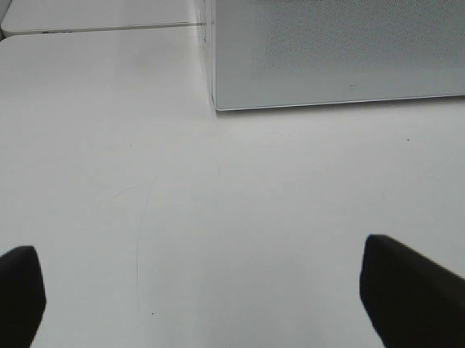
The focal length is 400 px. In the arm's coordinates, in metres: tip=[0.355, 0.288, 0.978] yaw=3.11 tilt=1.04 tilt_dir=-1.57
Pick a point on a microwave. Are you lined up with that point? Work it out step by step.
Microwave: pixel (278, 53)
Where the gripper would land if lowered straight down: below the image
Offset right in the image ~ 0.082 m
Offset up in the image ~ 0.354 m
Image right, in the arm's axes = (cos(yaw), sin(yaw)) = (cos(3.11), sin(3.11)) = (-1.000, 0.032)
Image up, in the arm's axes = (-sin(yaw), cos(yaw)) = (-0.032, -1.000)
Move = offset right * image right + offset up * image up = 0.082 * (-1.000, 0.032) + 0.354 * (-0.032, -1.000) = (-0.093, -0.351) m
New position = tip + move = (0.355, 0.288) + (-0.093, -0.351) = (0.262, -0.063) m
Distance to move = sqrt((-0.093)**2 + (-0.351)**2) = 0.363 m
Lined up (within 0.02 m)? 0.363 >= 0.02, so no
